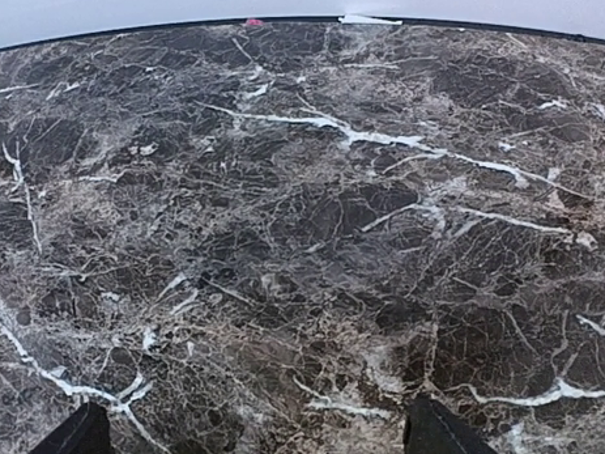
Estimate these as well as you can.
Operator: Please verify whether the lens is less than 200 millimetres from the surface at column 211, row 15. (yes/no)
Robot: No.
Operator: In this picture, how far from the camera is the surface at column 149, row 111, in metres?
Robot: 0.381 metres.
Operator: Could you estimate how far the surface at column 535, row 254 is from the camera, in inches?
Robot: 10.7 inches.
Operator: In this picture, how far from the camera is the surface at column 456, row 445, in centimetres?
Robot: 7.7 centimetres.
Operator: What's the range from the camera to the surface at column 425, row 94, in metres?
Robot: 0.346 metres.
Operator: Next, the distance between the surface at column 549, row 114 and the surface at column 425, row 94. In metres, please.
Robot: 0.106 metres.
